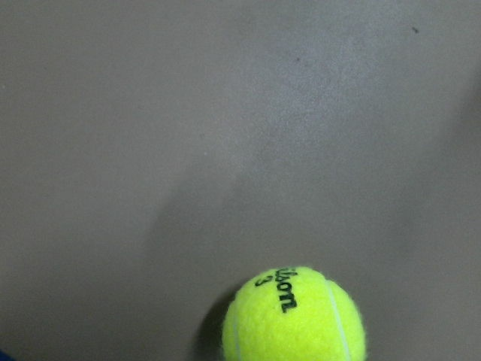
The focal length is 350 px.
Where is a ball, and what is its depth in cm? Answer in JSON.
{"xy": [289, 315], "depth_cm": 15.1}
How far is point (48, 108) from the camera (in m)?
0.205
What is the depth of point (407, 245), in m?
0.222
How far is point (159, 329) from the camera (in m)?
0.200
